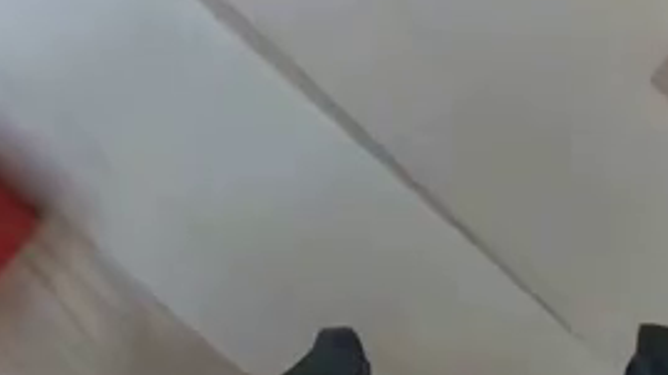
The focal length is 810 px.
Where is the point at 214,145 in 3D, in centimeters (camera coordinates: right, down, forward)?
(-2.0, -0.7, 14.3)

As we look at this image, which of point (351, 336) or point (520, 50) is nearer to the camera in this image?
point (351, 336)

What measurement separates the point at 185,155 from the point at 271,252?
2.2 centimetres

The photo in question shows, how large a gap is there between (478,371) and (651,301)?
3.4cm

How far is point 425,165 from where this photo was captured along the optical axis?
14.2cm

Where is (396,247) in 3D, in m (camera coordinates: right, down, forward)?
(0.011, 0.011, 0.141)

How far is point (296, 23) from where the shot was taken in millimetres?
144

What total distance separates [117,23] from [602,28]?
85mm

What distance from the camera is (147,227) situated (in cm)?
14.3

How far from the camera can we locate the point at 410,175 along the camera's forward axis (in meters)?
0.142

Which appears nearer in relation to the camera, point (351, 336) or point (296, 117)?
point (351, 336)

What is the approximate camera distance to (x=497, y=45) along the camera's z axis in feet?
0.467

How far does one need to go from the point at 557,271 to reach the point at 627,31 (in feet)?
0.148

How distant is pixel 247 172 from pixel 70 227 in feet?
0.104

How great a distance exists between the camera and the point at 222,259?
14.2 cm

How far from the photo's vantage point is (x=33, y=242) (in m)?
0.144

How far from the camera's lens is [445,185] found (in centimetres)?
14.2

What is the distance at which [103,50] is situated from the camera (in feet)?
0.475

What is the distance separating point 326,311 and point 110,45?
5.9 centimetres

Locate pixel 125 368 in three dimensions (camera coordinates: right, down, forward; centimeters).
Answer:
(-3.6, 3.2, 14.2)

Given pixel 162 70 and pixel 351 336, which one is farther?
pixel 162 70
